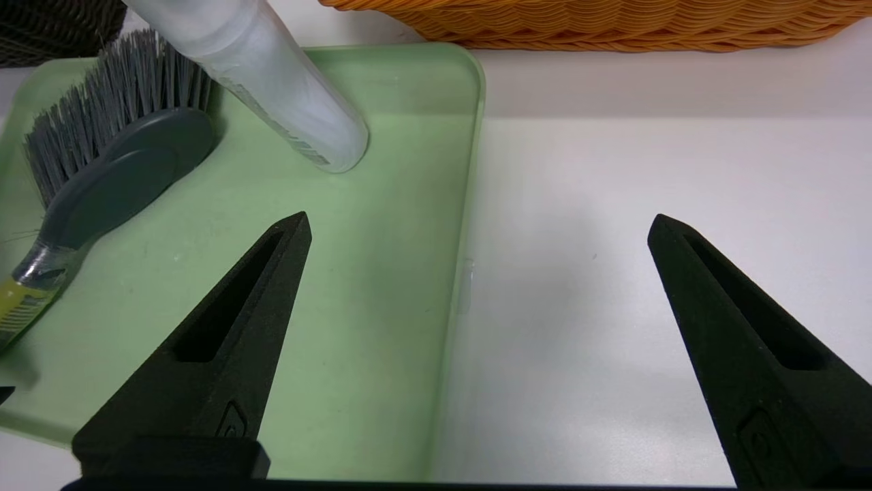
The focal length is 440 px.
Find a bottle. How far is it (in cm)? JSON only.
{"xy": [228, 33], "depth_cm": 16.1}
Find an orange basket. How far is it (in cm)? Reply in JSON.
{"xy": [501, 24], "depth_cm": 23.4}
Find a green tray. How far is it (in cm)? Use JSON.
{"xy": [349, 418], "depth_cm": 23.4}
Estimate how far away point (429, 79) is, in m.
0.27
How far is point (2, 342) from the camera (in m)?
0.29
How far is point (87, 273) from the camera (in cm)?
30.2
